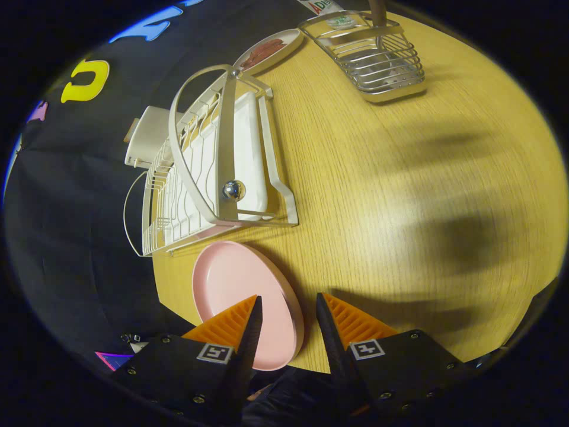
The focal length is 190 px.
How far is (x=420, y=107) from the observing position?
0.111 metres

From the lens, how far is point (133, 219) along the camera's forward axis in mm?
760

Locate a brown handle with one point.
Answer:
[376, 12]

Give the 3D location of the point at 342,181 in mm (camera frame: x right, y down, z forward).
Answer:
(48, -31, 156)

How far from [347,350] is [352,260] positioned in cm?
8.6

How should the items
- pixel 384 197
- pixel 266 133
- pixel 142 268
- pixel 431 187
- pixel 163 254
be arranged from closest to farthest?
pixel 431 187, pixel 384 197, pixel 266 133, pixel 163 254, pixel 142 268

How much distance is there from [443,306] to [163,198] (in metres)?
0.602

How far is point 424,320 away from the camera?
0.089 meters

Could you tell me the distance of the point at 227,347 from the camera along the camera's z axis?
0.206ft

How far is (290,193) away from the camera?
7.42 inches

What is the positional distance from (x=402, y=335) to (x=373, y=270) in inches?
2.73

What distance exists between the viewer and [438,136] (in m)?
0.102

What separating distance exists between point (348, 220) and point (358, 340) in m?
0.102

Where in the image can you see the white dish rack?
[212,172]

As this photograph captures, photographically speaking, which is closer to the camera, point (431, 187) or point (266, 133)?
point (431, 187)

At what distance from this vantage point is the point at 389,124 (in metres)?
0.132

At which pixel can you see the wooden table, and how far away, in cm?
(390, 201), 12.7 cm

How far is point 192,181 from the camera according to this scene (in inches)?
4.17

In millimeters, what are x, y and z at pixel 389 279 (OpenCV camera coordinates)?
(74, 53, 117)

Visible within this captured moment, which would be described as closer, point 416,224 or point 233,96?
point 416,224
